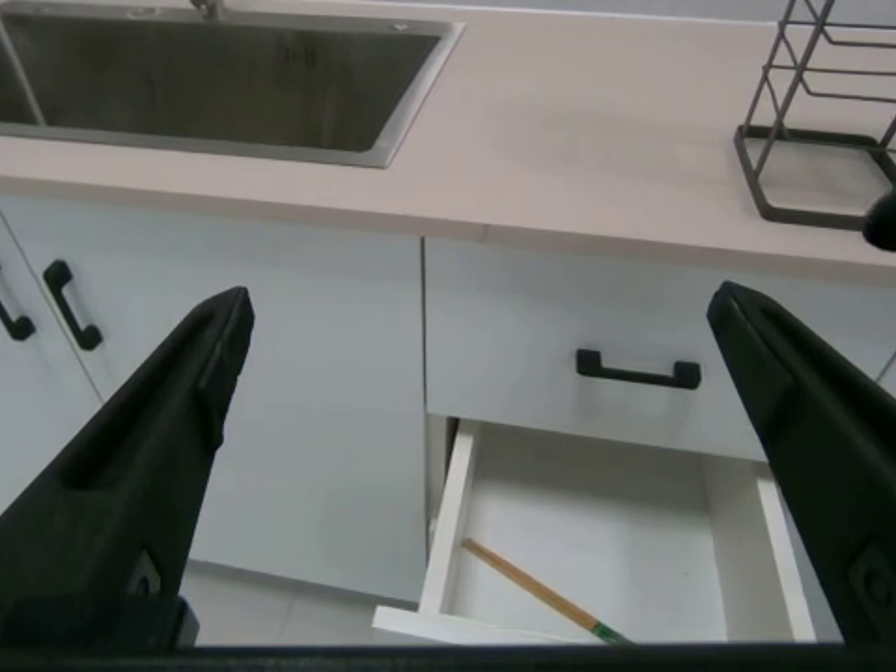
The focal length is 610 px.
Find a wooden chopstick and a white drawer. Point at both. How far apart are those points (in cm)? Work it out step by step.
Wooden chopstick: pixel (491, 559), depth ~ 68.6 cm
White drawer: pixel (644, 529), depth ~ 71.5 cm
Difference across the image ~ 18.4 cm
Depth difference = 71.5 - 68.6 = 2.9 cm
Total distance = sqrt(difference across the image**2 + depth difference**2) = sqrt(18.4**2 + 2.9**2) = 18.6 cm
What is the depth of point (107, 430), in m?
0.088
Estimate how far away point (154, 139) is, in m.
0.541
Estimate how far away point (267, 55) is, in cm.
84.2
